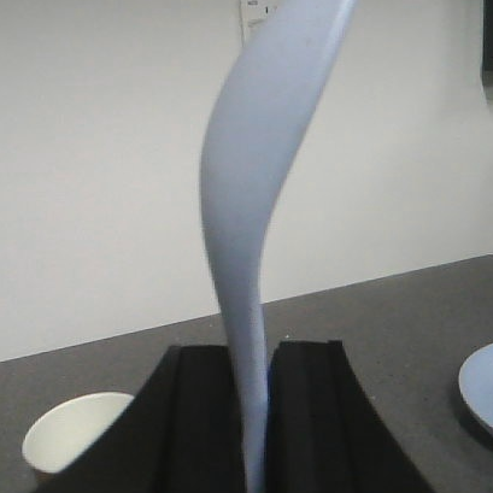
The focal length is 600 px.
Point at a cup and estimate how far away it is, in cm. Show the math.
Pixel: (70, 427)
Edges: (29, 463), (109, 392)
Apparent span = √((109 - 29)² + (463 - 392)²) = 107 px
Physical span ≈ 7.7 cm
Distance = focal length × physical span / apparent span = 600 × 7.7 / 107 = 43.2 cm
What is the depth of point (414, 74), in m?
0.904
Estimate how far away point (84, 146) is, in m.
0.783
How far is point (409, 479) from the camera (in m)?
0.081
